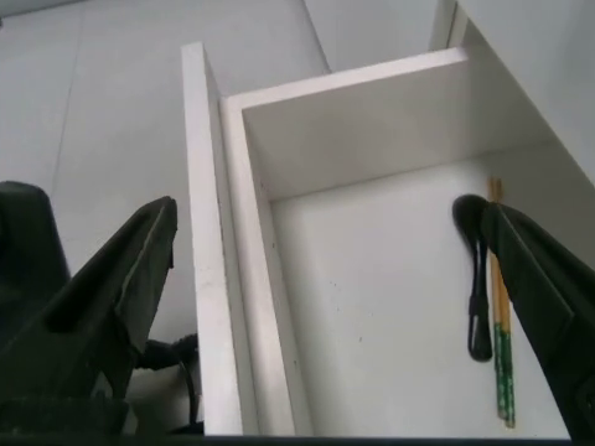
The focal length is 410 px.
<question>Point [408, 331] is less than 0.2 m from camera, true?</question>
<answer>no</answer>
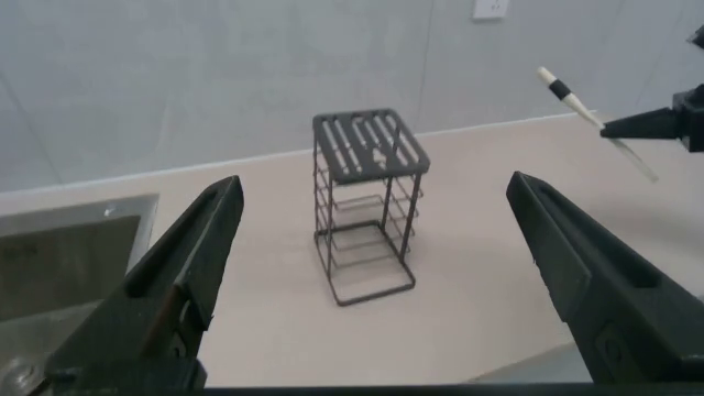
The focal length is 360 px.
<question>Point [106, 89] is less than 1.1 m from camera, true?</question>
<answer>yes</answer>
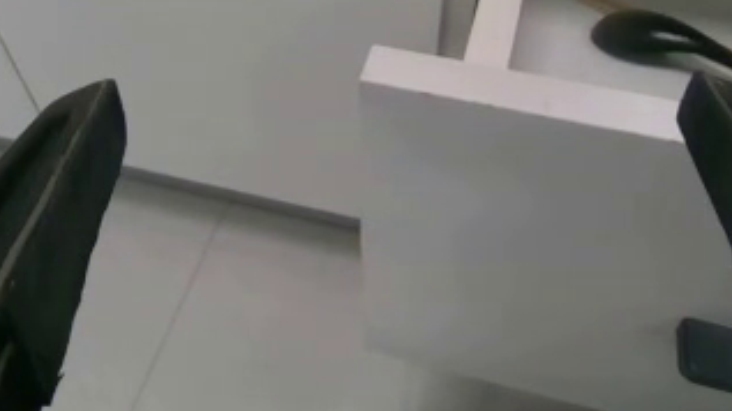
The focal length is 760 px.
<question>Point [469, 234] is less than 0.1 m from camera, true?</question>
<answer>no</answer>
